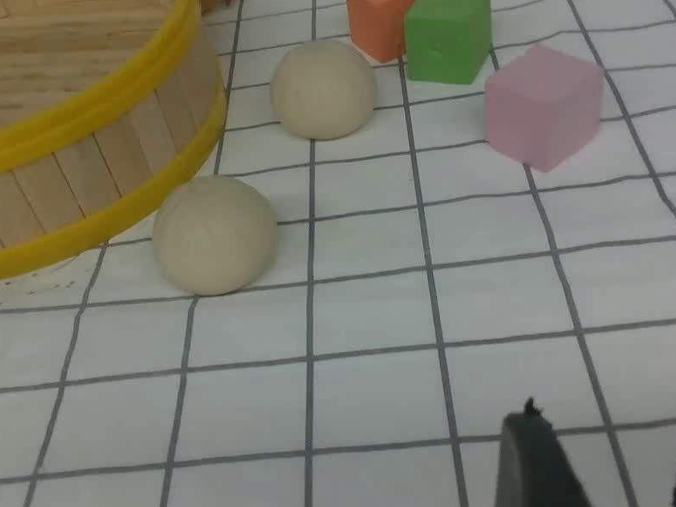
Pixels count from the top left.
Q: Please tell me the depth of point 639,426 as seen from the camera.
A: 24.2 cm
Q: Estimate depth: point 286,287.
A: 31.3 cm
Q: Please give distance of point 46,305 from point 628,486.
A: 23.8 cm
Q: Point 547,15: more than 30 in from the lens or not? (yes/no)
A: No
